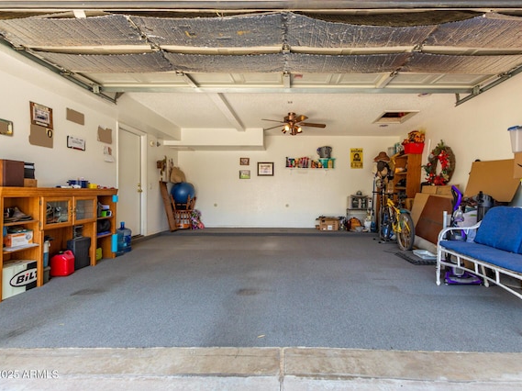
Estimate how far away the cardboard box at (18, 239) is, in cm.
265.6
